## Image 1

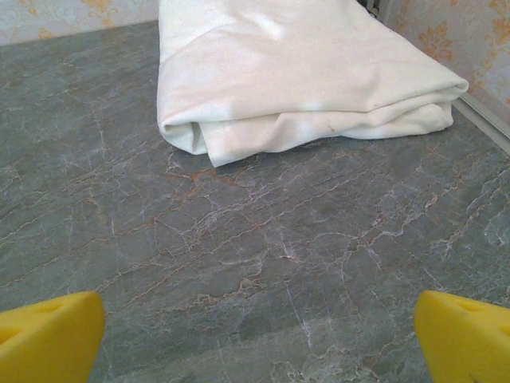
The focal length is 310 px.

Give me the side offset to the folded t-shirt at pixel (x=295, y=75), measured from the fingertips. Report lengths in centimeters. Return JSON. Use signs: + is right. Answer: {"right_cm": 2.7}
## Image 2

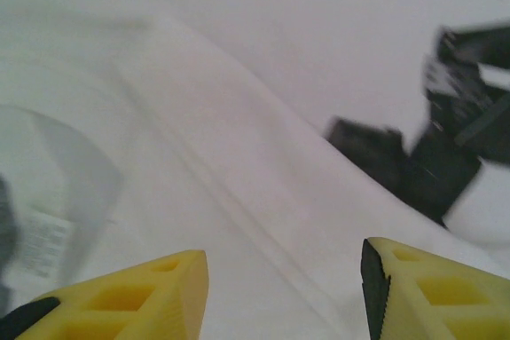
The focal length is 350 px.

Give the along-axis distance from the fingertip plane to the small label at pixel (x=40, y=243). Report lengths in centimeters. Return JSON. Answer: {"result_cm": 5.8}
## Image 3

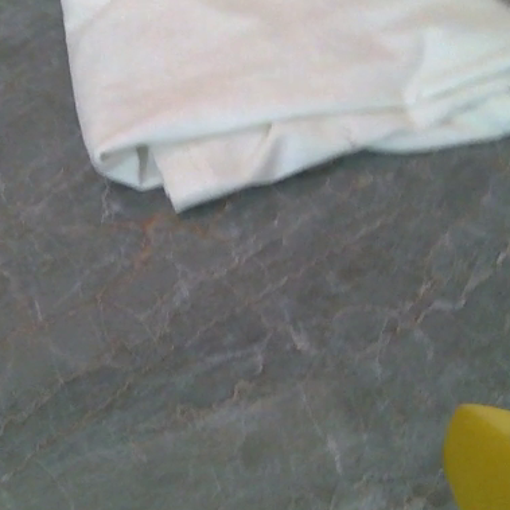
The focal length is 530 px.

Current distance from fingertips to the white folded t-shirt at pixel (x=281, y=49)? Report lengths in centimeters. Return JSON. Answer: {"result_cm": 20.5}
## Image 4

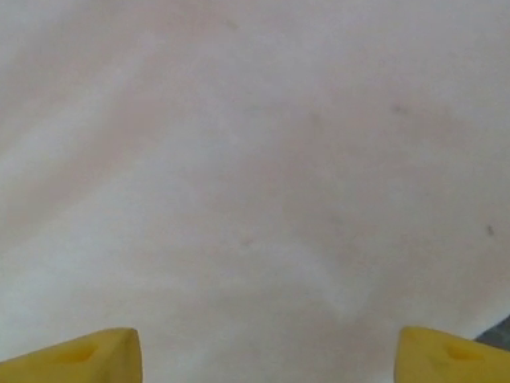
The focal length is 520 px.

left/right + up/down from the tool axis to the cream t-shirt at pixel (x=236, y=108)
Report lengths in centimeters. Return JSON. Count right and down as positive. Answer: {"right_cm": -0.8, "down_cm": -2.5}
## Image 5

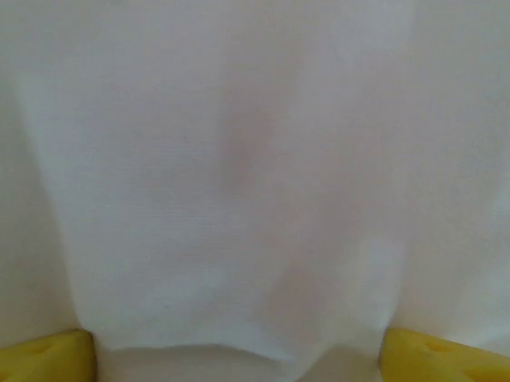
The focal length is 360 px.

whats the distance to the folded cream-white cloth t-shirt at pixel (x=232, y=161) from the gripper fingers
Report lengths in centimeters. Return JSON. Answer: {"result_cm": 4.9}
